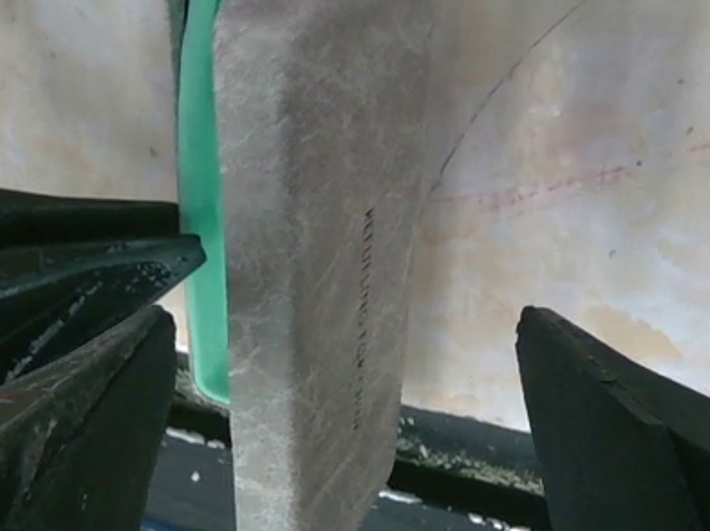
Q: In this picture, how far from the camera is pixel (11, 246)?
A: Around 20.1 centimeters.
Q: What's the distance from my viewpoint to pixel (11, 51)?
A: Depth: 25.7 centimeters.
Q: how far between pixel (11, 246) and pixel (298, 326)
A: Around 10.5 centimeters, point to point.
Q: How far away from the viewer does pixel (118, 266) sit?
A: Estimated at 20.5 centimeters.
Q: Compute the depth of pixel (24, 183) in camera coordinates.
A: I'd estimate 28.6 centimeters.
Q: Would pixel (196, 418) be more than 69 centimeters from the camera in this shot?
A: no
